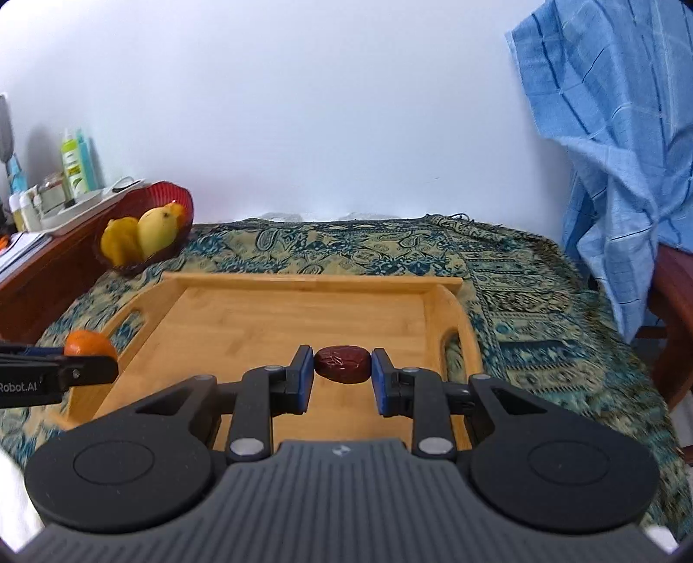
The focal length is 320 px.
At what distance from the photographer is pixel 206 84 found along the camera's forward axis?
0.560 metres

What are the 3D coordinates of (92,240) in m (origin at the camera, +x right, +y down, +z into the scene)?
(-0.512, -0.076, 0.510)

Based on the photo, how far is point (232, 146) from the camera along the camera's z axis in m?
0.630

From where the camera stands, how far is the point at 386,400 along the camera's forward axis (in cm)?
9.7

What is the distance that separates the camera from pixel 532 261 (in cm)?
41.1

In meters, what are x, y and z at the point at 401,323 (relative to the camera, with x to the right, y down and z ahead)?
(0.056, 0.045, 0.309)

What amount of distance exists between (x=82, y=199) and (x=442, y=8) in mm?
838

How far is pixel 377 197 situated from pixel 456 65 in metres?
0.318

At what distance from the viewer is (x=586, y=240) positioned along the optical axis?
0.457 m

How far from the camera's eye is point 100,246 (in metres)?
0.477

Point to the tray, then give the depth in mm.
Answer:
(276, 286), 368 mm

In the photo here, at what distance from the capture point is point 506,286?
0.366 meters

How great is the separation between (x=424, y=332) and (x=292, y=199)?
0.477 m

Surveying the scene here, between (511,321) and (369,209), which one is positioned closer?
(511,321)

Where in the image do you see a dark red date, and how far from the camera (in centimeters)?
(341, 362), 13.2 centimeters

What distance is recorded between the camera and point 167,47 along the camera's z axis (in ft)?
1.684

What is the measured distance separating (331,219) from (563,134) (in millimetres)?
493

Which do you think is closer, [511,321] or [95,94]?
[511,321]

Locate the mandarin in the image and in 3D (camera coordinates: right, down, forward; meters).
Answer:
[88,342], at (-0.167, 0.042, 0.159)

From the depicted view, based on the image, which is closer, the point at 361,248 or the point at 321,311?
the point at 321,311
